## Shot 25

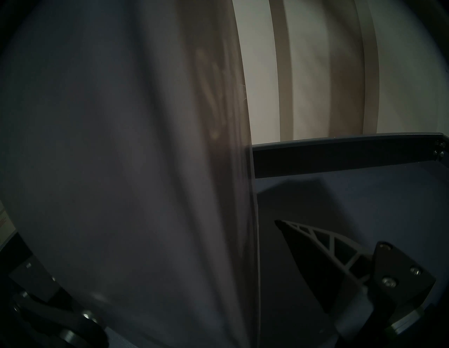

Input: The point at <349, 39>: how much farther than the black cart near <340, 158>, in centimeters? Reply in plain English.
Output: About 78.6 centimetres.
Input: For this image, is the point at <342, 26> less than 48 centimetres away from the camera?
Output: no
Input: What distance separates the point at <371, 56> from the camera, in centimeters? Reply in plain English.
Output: 97.1 centimetres from the camera.
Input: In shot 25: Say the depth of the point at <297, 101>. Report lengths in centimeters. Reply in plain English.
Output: Estimated at 127.7 centimetres.
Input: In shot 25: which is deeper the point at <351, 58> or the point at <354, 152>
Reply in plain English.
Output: My answer is the point at <351, 58>.
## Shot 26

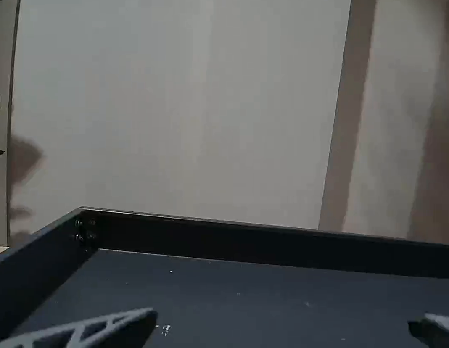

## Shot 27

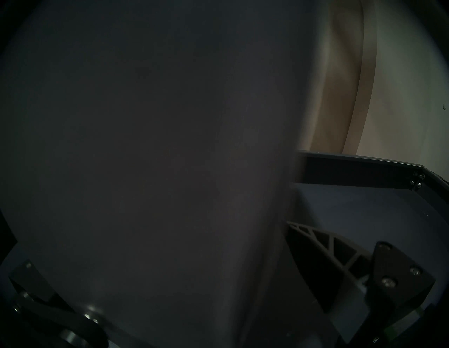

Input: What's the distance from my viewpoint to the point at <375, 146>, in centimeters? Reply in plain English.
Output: Around 123.8 centimetres.
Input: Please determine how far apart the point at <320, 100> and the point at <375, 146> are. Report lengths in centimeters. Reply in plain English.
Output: Approximately 60.7 centimetres.
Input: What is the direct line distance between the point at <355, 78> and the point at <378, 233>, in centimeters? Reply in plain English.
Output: That's roughly 160.6 centimetres.
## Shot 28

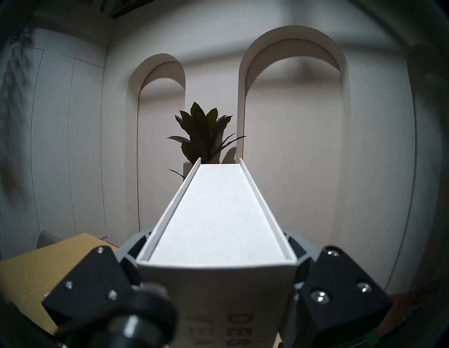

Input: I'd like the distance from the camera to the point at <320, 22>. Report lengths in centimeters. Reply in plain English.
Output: About 101.0 centimetres.
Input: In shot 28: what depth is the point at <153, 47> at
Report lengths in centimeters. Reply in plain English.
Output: Roughly 157.0 centimetres.
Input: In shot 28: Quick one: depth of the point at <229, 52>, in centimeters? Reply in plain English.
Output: That's 129.0 centimetres.
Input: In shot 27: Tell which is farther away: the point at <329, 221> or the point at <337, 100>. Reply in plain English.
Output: Farther: the point at <337, 100>
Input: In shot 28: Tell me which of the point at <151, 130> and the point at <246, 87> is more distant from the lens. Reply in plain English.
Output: The point at <151, 130>.
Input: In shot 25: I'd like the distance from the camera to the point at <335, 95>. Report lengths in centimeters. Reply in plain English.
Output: Approximately 122.8 centimetres.
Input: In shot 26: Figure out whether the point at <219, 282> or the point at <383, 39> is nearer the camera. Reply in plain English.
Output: The point at <219, 282> is the nearer one.
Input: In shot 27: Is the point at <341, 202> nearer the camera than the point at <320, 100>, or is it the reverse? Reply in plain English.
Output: The point at <341, 202> is the nearer one.
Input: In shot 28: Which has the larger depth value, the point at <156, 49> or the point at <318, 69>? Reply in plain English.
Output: the point at <156, 49>
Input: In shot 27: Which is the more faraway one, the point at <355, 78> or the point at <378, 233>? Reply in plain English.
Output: Farther: the point at <355, 78>
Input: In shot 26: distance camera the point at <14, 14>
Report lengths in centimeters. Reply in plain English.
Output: About 164.8 centimetres from the camera.
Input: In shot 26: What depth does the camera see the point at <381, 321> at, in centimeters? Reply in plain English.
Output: The depth is 42.2 centimetres.
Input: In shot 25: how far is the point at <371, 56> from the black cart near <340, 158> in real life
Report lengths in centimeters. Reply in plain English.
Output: The distance is about 147.1 centimetres.
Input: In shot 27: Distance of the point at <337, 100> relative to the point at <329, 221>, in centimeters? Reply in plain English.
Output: Approximately 151.0 centimetres.
